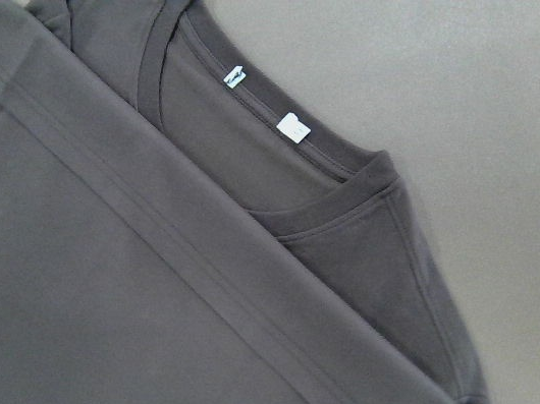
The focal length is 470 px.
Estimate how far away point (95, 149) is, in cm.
33.5
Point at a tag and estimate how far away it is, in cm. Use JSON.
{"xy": [289, 126], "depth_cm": 30.2}
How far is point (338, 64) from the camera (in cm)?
29.6
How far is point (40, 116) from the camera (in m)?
0.34
